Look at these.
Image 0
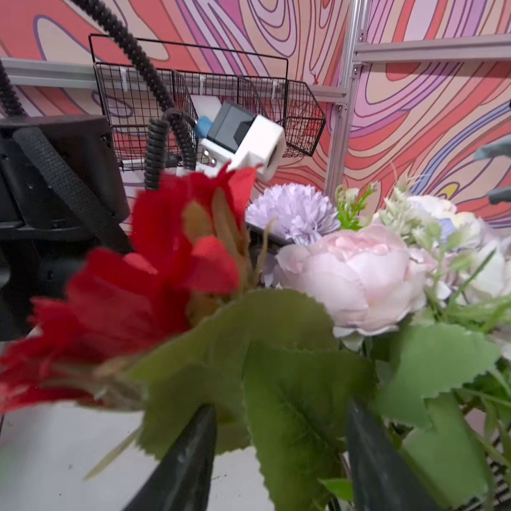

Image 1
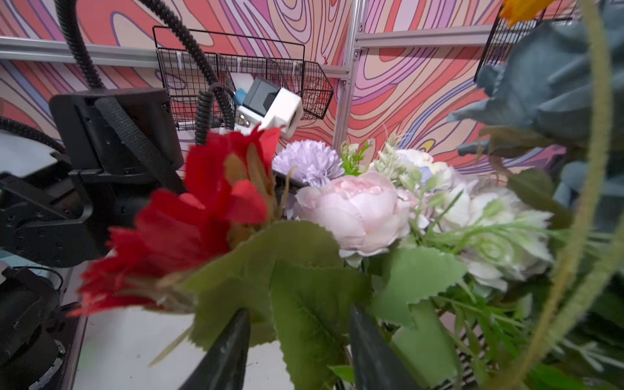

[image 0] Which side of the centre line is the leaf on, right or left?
right
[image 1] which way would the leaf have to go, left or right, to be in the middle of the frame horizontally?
left
